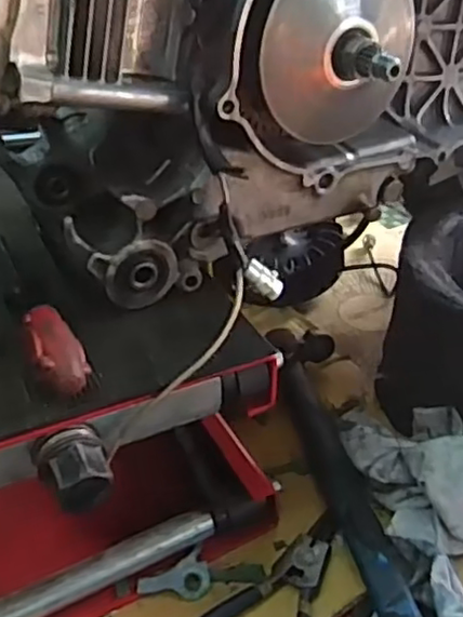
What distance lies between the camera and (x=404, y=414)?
1.626ft

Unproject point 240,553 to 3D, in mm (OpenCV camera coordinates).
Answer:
(7, 155, 445)

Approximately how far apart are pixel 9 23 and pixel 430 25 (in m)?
0.263

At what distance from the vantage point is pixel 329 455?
1.555 ft

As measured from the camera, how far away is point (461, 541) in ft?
1.375

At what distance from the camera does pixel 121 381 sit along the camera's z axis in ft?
1.152

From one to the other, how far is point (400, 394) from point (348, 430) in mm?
49

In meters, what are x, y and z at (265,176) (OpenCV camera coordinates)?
(0.020, -0.074, 0.391)

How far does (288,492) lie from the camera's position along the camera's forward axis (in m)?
0.477

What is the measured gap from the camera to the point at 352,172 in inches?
16.61

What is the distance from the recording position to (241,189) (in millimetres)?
385

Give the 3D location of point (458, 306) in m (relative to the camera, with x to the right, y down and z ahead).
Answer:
(0.141, -0.001, 0.420)

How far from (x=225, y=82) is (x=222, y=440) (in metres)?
0.231

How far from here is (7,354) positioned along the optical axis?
37.1 cm

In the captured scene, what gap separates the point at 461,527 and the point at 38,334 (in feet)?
0.888

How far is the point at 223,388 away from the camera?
372 mm
